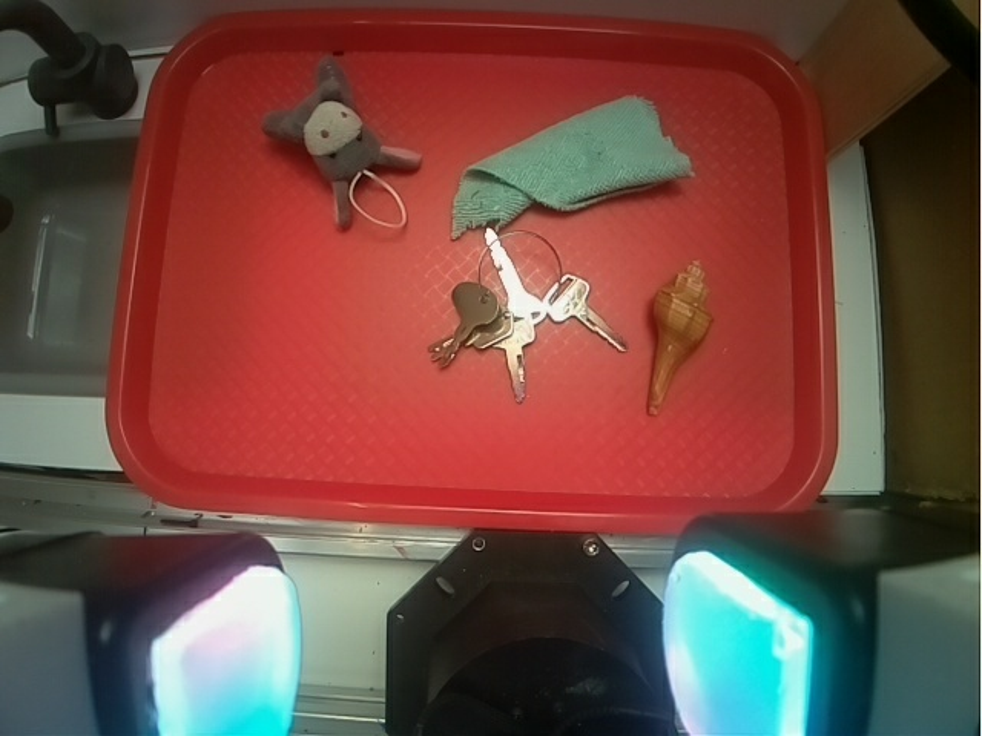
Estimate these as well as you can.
[request] how far is it the folded cloth at pixel (x=576, y=163) to the shell at pixel (x=675, y=336)
Reply in plain English.
[reply] In the real scene, the folded cloth and the shell are separated by 11.9 cm, point to point.
[request] The red tray at pixel (x=278, y=416) from the gray animal at pixel (x=339, y=138), distance? Reply in plain English.
[reply] A string stretched from the red tray to the gray animal would measure 16.1 cm.
